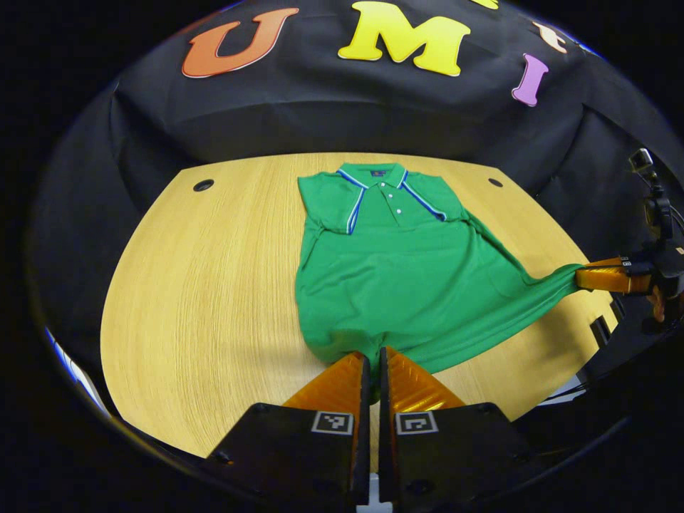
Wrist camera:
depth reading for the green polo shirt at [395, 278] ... 29.5cm.
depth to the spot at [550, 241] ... 37.5cm.
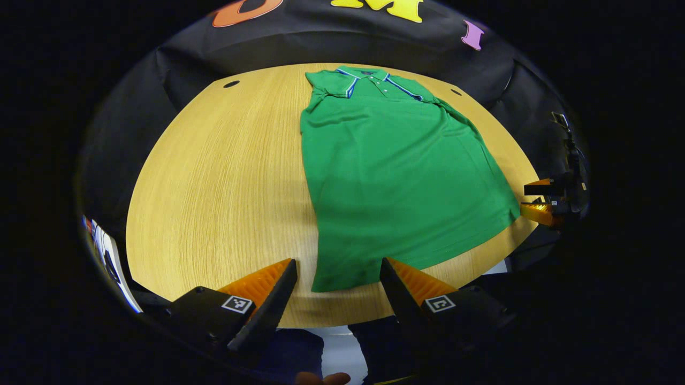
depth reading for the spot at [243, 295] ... 7.5cm.
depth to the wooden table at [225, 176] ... 18.1cm.
